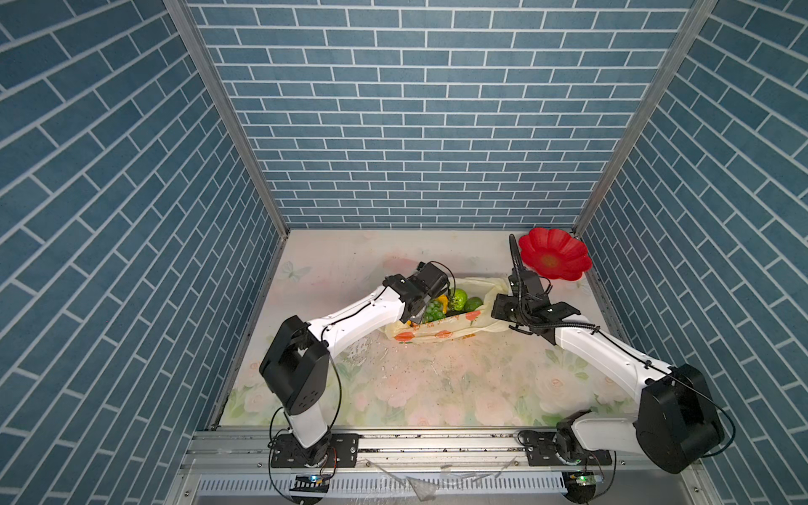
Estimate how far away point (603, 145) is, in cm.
99.8
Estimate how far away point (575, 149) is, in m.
1.01
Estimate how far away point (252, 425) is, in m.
0.79
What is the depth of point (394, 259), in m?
1.14
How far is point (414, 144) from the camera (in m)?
0.99
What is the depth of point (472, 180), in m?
1.09
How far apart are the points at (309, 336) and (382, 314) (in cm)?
13.1
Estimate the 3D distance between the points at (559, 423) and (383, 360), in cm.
47.2
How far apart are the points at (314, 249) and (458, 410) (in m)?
0.76
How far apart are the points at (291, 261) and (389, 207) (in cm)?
41.5
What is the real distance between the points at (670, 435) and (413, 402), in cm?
56.3
